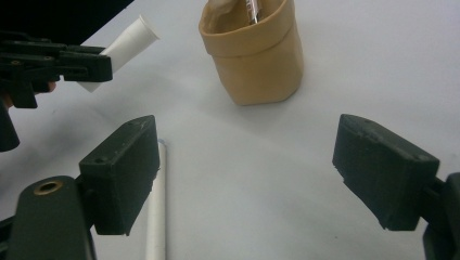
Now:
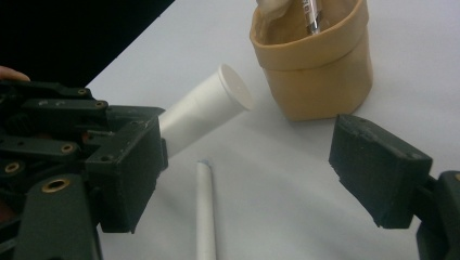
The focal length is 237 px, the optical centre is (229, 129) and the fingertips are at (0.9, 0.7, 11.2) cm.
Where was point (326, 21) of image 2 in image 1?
[262, 16]
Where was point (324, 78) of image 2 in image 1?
[260, 65]
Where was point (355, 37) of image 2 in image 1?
[283, 29]
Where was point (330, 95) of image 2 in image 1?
[267, 81]
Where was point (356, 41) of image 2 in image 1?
[284, 33]
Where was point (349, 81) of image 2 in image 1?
[281, 69]
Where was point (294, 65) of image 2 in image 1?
[234, 52]
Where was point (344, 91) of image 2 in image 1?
[278, 78]
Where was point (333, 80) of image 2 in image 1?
[268, 67]
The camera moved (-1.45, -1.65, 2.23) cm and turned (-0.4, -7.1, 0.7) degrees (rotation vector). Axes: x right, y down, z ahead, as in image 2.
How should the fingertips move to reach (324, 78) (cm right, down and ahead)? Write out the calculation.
Match in image 1: (260, 65)
Lens distortion: small
With the camera's turn undone = (260, 65) rotated by (0.4, 7.1, -0.7) degrees = (290, 61)
Parallax in x = 290 − 324 = -34 px
Pixels from centre = 290 − 229 = 61 px
Depth = (focal length × move right − pixels from centre × move ahead) ÷ parallax = (237 × (-1.45) − 61 × 2.23) ÷ (-34) = (-343.65 − 136.03) ÷ (-34) = -479.68 ÷ (-34) = 14.1 cm
Right of the camera = (x − centre x) × depth ÷ focal length = (324 − 229) × 14.1 ÷ 237 = 5.7 cm
Down from the camera = (y − centre y) × depth ÷ focal length = (78 − 129) × 14.1 ÷ 237 = -3.0 cm
From the fingertips = (right, down, depth) − fingertips = (5.7, -3.0, 14.1) − (0.9, 0.7, 11.2) = (4.8, -3.7, 2.9) cm
Between the fingers? no
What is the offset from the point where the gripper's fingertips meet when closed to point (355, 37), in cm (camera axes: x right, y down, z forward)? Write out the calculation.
Match in image 1: (283, 29)
Lens distortion: small
With the camera's turn undone = (283, 29) rotated by (0.4, 7.1, -0.7) degrees = (314, 22)
Parallax in x = 314 − 355 = -41 px
Pixels from centre = 314 − 229 = 85 px
Depth = (focal length × move right − pixels from centre × move ahead) ÷ parallax = (237 × (-1.45) − 85 × 2.23) ÷ (-41) = (-343.65 − 189.55) ÷ (-41) = -533.2 ÷ (-41) = 13.0 cm
Right of the camera = (x − centre x) × depth ÷ focal length = (355 − 229) × 13.0 ÷ 237 = 6.9 cm
Down from the camera = (y − centre y) × depth ÷ focal length = (37 − 129) × 13.0 ÷ 237 = -5.0 cm
From the fingertips = (right, down, depth) − fingertips = (6.9, -5.0, 13.0) − (0.9, 0.7, 11.2) = (6.0, -5.7, 1.8) cm
Between the fingers? no
